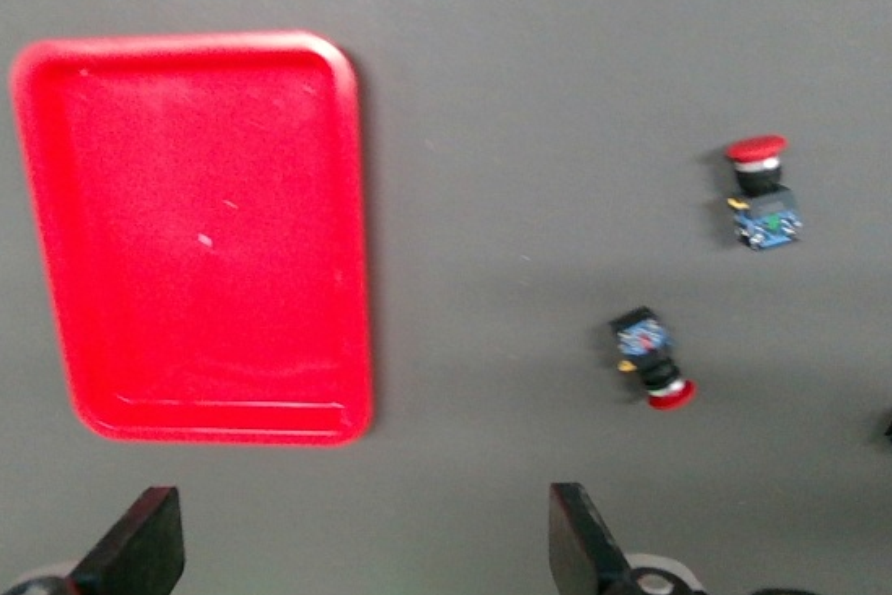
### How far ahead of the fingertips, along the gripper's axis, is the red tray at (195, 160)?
Roughly 35.7 cm

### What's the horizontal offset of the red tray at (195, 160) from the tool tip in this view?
Left: 16.2 cm

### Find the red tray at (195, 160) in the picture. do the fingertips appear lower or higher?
Lower

